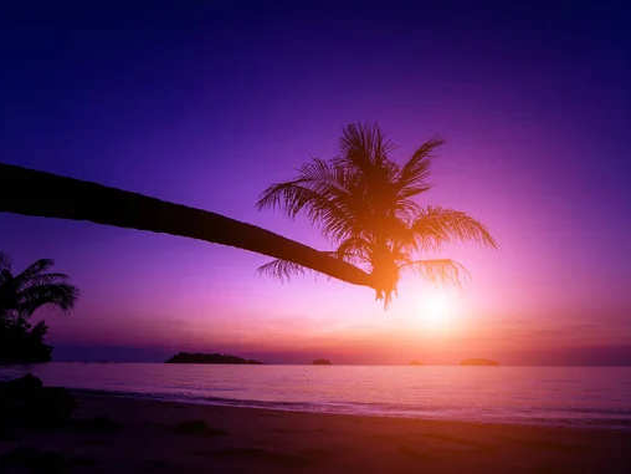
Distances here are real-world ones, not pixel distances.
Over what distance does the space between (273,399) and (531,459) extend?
13993 millimetres

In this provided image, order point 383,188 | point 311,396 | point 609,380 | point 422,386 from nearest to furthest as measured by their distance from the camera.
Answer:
1. point 383,188
2. point 311,396
3. point 422,386
4. point 609,380

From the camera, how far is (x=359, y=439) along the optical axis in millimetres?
6943

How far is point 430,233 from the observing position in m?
7.53

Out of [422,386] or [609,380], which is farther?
[609,380]

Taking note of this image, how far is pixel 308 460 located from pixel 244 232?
10.9ft

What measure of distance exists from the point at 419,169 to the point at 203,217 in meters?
5.30

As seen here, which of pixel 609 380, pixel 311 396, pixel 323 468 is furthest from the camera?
pixel 609 380

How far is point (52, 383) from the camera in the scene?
2204 centimetres

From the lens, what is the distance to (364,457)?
18.5ft

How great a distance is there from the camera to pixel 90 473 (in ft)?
14.0

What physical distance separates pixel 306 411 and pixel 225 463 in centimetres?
896

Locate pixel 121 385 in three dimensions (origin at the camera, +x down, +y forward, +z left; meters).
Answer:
(8.10, 25.21, 10.66)

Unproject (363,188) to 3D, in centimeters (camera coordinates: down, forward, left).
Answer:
(-76, 723, -75)

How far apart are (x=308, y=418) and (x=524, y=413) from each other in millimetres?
9012

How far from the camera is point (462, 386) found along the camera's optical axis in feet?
111

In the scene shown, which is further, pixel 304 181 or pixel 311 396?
pixel 311 396

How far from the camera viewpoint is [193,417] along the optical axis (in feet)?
32.1

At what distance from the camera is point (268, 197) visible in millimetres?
7516

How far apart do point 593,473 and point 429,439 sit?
2291 millimetres

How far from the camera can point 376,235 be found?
21.5ft

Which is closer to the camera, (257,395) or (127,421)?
(127,421)

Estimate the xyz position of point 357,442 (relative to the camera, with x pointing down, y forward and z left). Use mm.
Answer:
(2959, 6696, -602)
